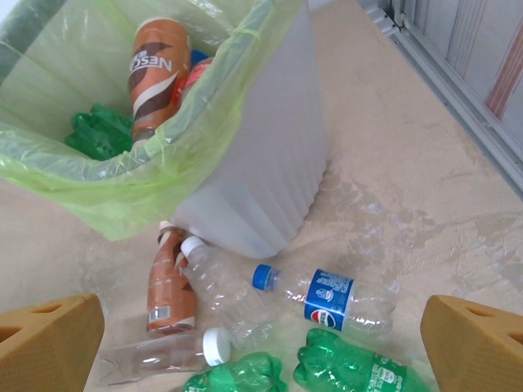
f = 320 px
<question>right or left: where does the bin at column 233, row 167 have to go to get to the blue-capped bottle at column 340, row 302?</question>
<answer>right</answer>
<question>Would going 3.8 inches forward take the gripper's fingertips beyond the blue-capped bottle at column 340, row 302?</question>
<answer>No.</answer>
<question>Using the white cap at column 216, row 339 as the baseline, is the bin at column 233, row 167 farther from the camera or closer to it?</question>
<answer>closer</answer>
